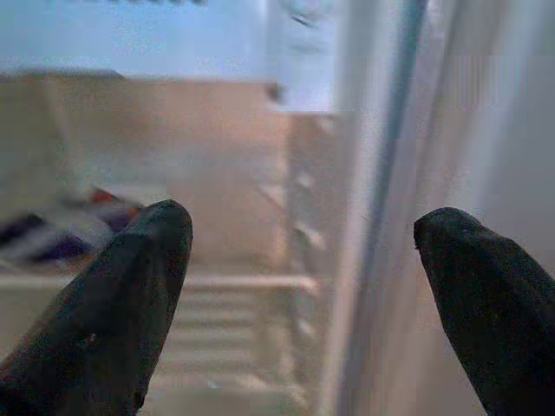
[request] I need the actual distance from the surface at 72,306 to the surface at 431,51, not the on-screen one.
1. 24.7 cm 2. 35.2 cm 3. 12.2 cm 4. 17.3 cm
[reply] 1
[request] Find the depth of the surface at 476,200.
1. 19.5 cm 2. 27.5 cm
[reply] 2
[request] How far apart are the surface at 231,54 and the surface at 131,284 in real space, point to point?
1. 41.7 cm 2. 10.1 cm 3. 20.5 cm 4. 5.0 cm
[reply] 3
